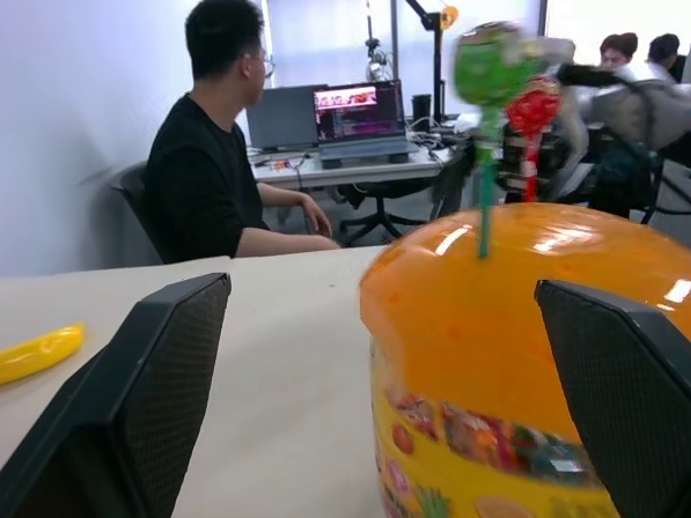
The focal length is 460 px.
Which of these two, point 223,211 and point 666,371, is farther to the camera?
point 223,211

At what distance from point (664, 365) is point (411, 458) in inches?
5.10

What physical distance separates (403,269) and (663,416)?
4.25 inches

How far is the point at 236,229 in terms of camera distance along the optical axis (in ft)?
3.310

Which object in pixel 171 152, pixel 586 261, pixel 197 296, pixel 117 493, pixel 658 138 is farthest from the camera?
pixel 171 152

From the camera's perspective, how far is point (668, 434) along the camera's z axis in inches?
2.42

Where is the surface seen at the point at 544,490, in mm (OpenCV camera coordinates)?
(64, 75, 147)

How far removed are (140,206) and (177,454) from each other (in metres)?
1.072

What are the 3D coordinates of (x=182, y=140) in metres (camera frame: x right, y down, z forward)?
(-0.351, -0.256, 0.990)

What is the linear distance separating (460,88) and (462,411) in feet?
0.354

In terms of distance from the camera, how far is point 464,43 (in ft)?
0.498

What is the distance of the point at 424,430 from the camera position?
162 mm

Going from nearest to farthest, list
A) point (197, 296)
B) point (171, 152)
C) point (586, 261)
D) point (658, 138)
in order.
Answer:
point (197, 296)
point (586, 261)
point (658, 138)
point (171, 152)

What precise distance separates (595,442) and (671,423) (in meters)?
0.020

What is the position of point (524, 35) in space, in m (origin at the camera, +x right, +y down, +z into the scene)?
(0.058, -0.073, 0.149)

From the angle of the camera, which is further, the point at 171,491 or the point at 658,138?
the point at 658,138

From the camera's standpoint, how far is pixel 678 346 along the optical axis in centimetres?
6.6

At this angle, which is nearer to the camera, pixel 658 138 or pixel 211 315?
pixel 211 315

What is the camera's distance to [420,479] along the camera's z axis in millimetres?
176

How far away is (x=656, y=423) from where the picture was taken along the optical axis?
0.064 metres

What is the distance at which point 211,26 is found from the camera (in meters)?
0.989

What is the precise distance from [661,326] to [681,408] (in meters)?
0.015

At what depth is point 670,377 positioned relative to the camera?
62mm
